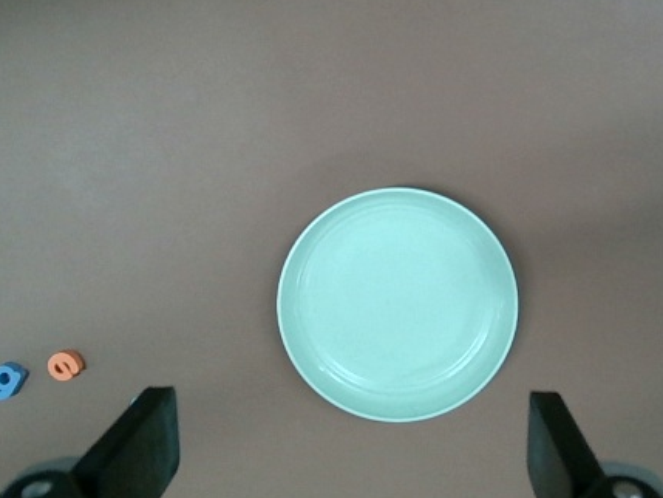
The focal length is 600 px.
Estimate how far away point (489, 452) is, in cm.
53.0
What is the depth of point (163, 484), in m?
0.14
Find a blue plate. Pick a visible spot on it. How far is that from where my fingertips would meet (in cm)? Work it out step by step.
Where the fingertips would meet: pixel (358, 404), depth ≈ 16.4 cm
Blue plate: pixel (399, 288), depth ≈ 51.1 cm
Forward = object depth − fingertip depth = 51.1 − 16.4 = 34.7 cm
Right of the fingertips ≈ 1.2 cm
Down from the fingertips ≈ 2.7 cm
Distance = √(forward² + right² + down²) = √(34.7² + 1.2² + 2.7²) = 34.8 cm
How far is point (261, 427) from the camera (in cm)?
53.2
